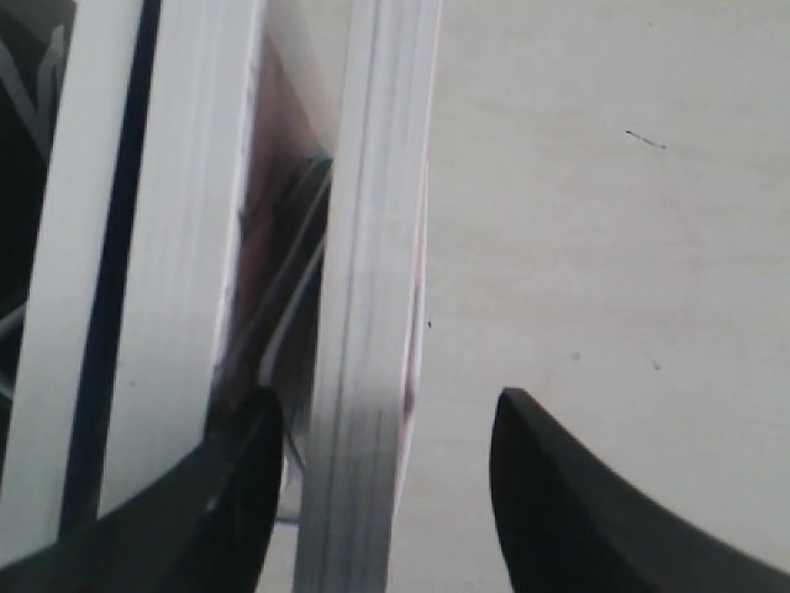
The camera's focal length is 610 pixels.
In the camera's picture, would you move the gripper up or down to point at the outermost book at (x=372, y=247)?
=> Up.
